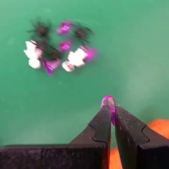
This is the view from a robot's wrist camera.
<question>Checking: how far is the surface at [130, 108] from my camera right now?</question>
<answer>The depth is 22.1 cm.</answer>
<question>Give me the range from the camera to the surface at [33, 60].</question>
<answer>Approximately 20.7 cm.</answer>
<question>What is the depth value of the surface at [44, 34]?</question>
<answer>That's 21.3 cm.</answer>
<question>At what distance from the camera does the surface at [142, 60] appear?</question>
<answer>Around 21.6 cm.</answer>
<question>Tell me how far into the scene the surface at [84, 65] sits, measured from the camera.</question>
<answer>21.8 cm or so.</answer>
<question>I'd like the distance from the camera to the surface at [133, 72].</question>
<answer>The depth is 21.7 cm.</answer>
